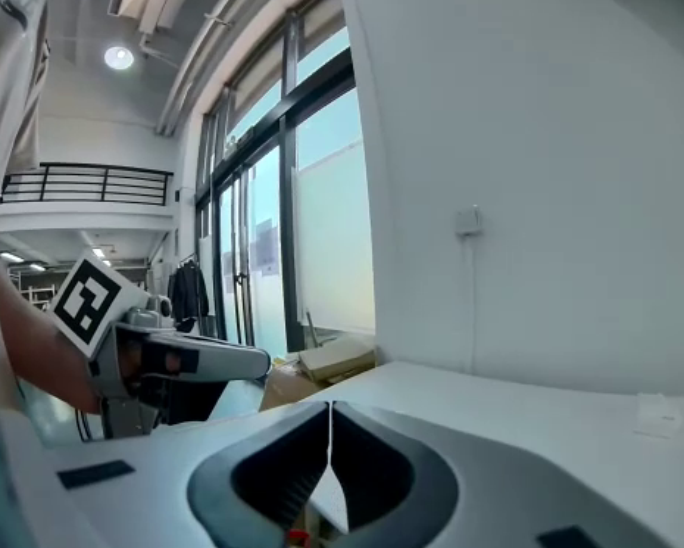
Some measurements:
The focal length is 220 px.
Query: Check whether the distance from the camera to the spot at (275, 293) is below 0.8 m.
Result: no
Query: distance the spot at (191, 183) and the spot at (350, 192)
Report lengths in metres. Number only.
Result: 3.47
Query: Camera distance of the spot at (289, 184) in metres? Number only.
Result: 1.74
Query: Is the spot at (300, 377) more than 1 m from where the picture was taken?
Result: no
